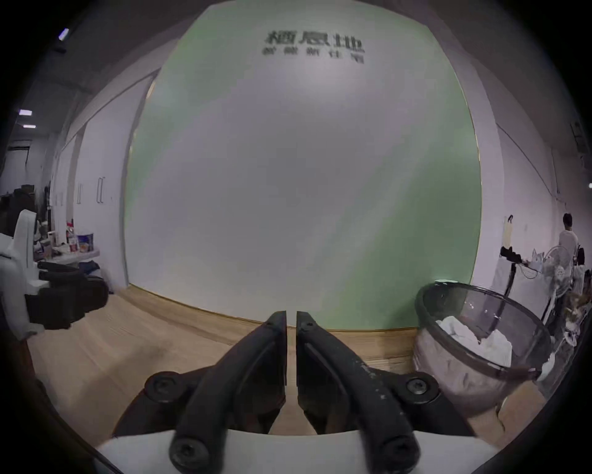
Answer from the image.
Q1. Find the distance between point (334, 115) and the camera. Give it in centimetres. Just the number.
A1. 34.0

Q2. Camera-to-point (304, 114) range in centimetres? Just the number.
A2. 34.2

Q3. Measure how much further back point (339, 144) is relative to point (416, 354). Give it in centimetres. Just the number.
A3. 10.7

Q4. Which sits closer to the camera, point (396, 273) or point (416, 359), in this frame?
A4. point (416, 359)

